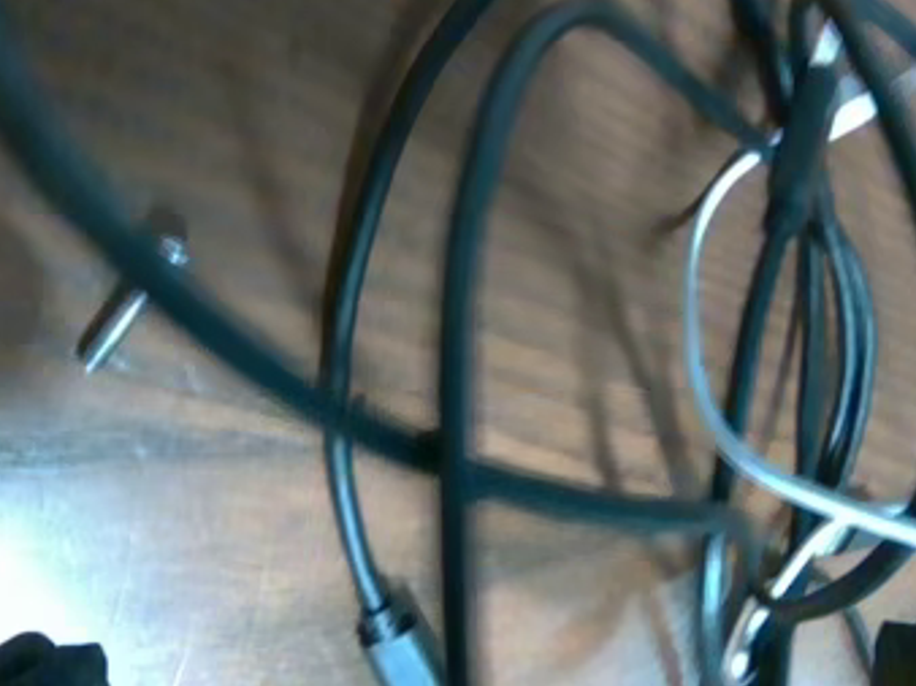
Depth-wise, along the approach, the plug at (402, 643) lies in front of the fingers by 5 cm.
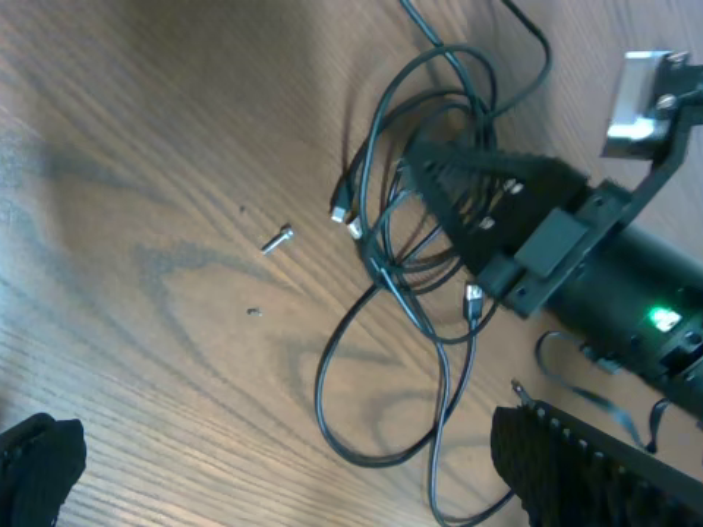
Depth-wise, along the approach, the small screw at (287, 233) lies in front of the fingers by 21 cm.
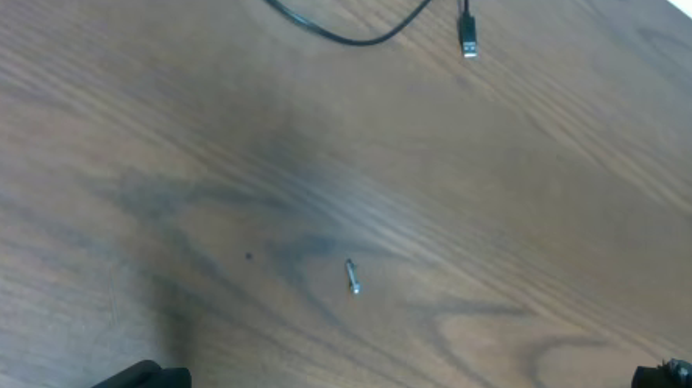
Depth-wise, along the approach, the small screw at (349, 264) lies in front of the fingers by 23 cm.
